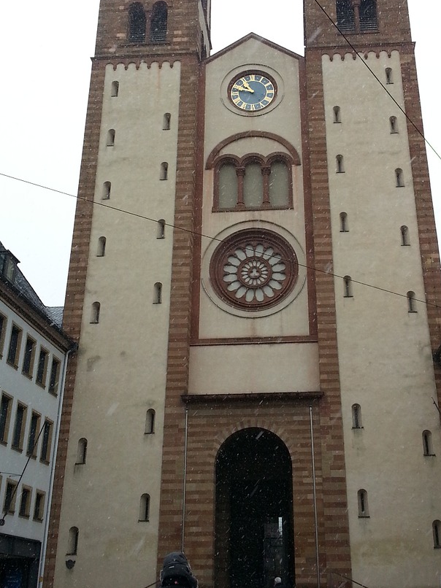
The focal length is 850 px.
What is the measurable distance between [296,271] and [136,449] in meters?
9.76

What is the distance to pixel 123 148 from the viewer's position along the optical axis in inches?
1514

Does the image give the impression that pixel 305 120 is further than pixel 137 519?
Yes

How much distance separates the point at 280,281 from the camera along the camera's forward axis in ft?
118

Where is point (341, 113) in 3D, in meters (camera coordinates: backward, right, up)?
(-37.63, 5.46, 8.17)

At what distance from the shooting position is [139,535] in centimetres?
3188

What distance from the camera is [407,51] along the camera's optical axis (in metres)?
38.5

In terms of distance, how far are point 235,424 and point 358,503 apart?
5406mm

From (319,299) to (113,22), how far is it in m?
18.1

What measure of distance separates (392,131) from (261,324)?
34.8 ft

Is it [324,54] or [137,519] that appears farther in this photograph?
[324,54]

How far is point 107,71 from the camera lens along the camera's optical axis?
132ft

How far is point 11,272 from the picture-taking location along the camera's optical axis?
3088 cm

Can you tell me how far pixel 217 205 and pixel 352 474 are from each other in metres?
13.1

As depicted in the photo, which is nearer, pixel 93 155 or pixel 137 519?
pixel 137 519

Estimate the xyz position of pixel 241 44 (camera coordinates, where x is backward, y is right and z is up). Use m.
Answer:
(-40.39, 1.00, 12.16)

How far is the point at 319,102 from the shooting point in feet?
124

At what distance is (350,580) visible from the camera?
30.5 metres

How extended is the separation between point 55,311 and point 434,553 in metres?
22.5

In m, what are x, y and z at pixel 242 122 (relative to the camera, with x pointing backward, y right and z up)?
(-38.87, 1.03, 7.96)

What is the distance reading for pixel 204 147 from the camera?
3872 cm
